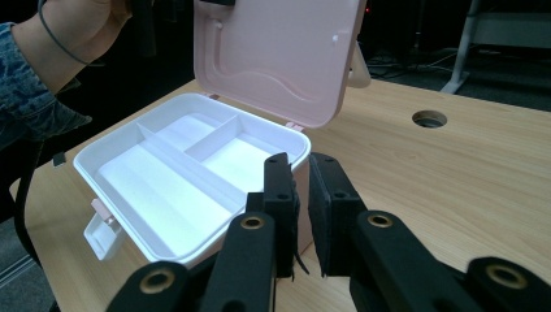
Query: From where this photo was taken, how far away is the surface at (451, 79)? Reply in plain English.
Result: Around 1.602m.
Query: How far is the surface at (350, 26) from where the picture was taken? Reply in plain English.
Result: The camera is 0.250m from the surface at (350, 26).
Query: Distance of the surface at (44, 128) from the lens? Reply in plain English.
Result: About 0.319m from the camera.
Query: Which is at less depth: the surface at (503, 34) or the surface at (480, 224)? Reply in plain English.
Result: The nearer one is the surface at (480, 224).
